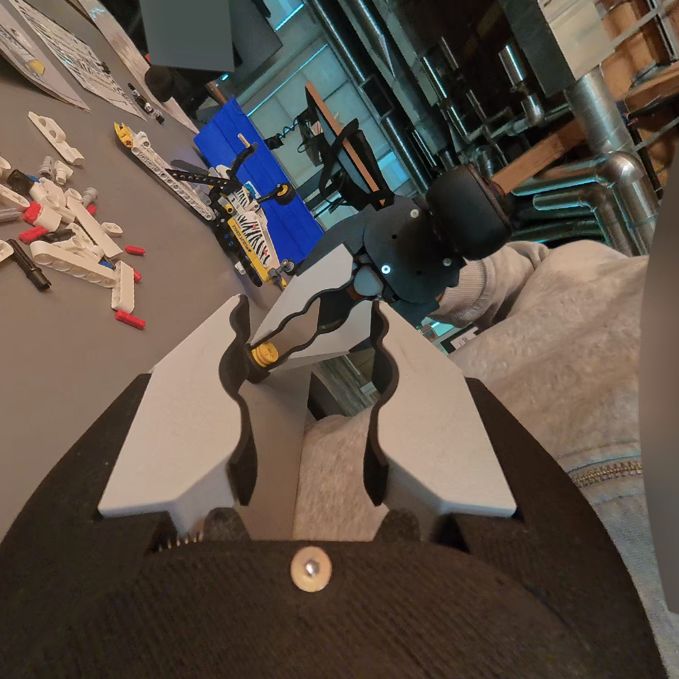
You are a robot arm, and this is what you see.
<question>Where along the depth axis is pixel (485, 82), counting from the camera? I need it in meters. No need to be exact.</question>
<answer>3.8 meters.</answer>
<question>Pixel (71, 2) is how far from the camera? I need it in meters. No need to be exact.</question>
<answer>0.5 meters.</answer>
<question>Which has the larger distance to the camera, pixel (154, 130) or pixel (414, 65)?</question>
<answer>Pixel (414, 65).</answer>
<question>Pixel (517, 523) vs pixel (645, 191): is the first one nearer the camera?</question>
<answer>Yep.</answer>
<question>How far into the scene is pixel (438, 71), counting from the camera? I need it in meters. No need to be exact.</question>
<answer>4.1 meters.</answer>
